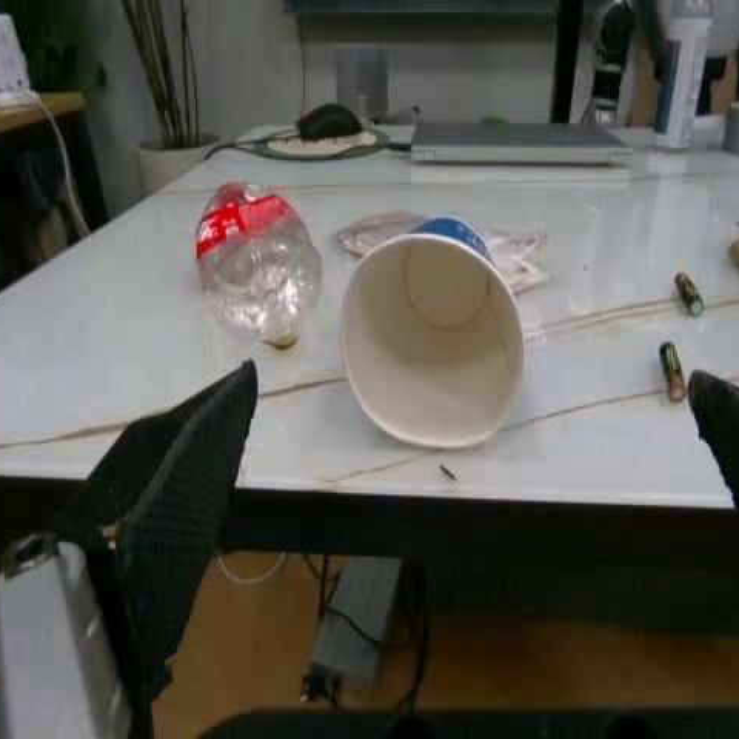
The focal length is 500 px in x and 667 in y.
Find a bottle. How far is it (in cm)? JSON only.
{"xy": [688, 31], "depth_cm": 70.0}
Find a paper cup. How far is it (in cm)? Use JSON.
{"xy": [439, 393], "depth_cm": 28.7}
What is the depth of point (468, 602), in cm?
112.6
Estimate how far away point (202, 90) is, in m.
2.497
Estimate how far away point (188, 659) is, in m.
1.063
